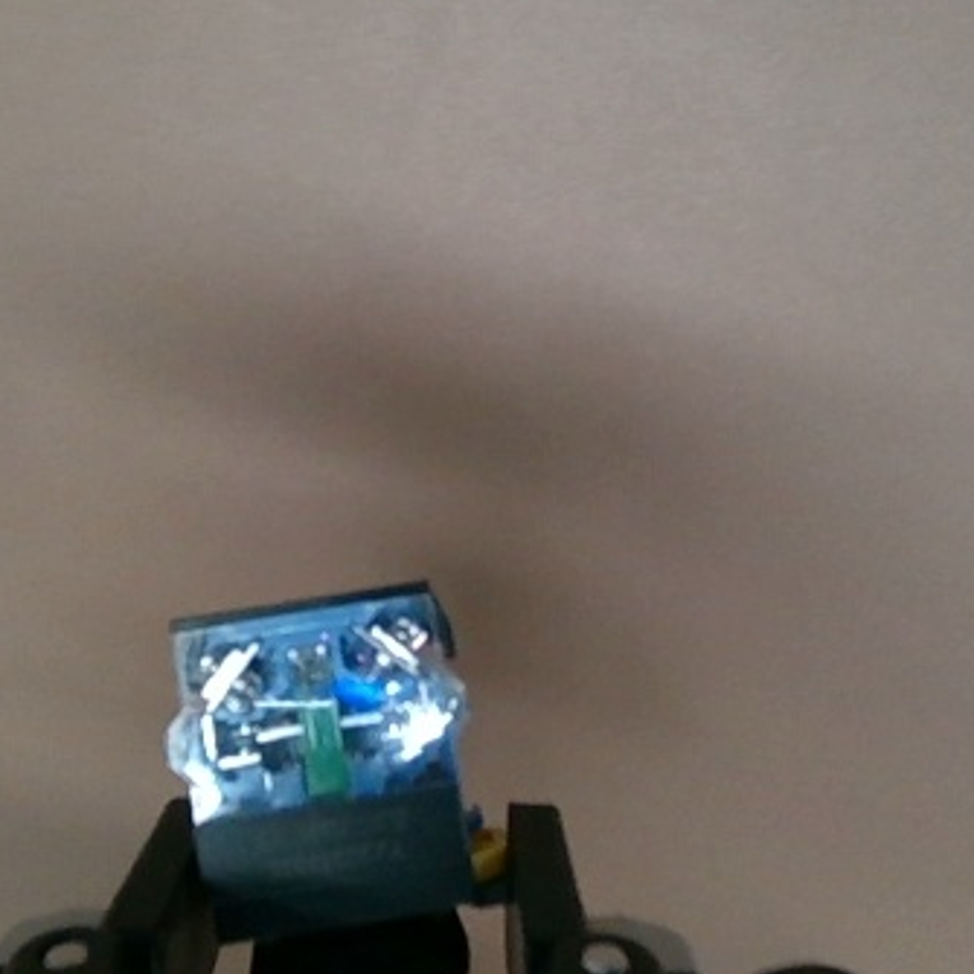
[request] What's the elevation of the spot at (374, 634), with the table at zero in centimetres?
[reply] 12.6 centimeters
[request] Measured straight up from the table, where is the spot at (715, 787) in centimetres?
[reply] 0.0 centimeters
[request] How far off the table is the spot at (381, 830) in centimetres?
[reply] 14.1 centimeters
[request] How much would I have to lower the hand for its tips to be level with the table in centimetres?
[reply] 12.1 centimeters
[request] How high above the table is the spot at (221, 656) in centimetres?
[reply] 12.9 centimeters
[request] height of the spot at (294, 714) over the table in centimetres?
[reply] 13.4 centimeters
